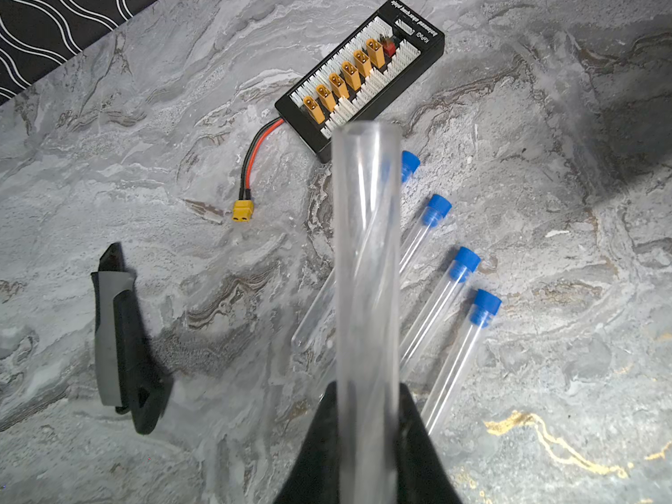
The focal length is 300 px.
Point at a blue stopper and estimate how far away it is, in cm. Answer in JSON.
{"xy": [439, 206], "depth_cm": 21.2}
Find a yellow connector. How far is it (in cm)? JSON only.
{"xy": [243, 208], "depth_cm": 24.7}
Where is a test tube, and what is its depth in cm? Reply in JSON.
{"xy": [486, 302], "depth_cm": 19.0}
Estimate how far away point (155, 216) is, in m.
0.273
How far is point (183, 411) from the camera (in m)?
0.220
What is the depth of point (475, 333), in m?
0.197
